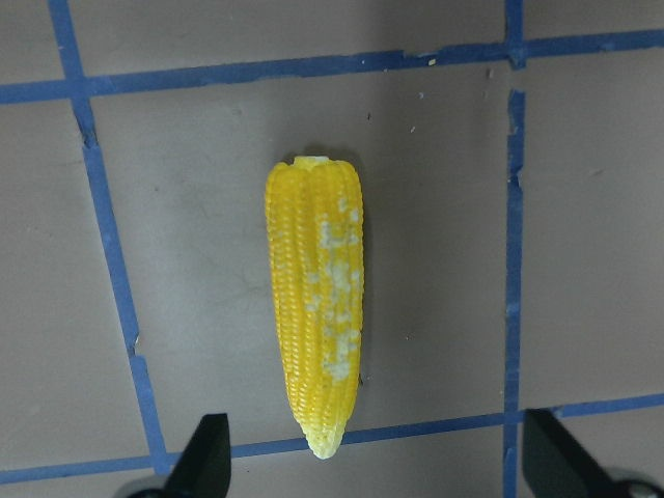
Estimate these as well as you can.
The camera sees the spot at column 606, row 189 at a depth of 29.0 cm.
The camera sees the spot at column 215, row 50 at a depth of 25.2 cm.
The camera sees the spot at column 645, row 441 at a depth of 34.8 cm.
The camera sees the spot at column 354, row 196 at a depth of 24.3 cm.
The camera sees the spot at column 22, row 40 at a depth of 24.4 cm.
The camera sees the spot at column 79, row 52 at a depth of 24.7 cm.
